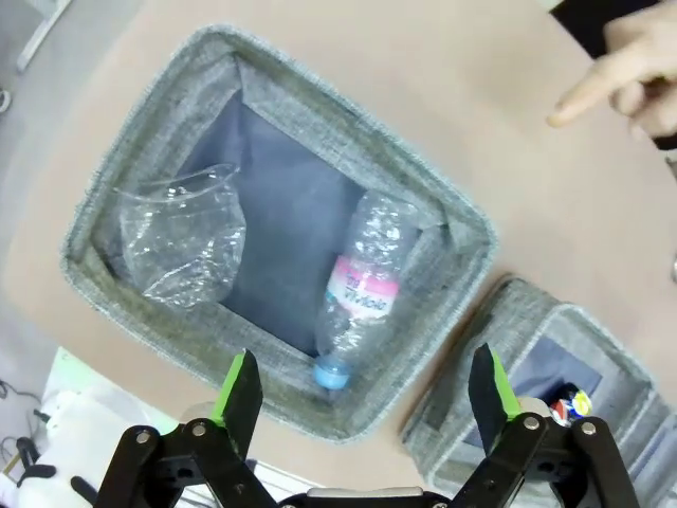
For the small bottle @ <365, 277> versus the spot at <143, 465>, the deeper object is the small bottle @ <365, 277>.
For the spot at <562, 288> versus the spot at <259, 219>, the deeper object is the spot at <562, 288>.
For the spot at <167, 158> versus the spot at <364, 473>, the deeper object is the spot at <364, 473>.
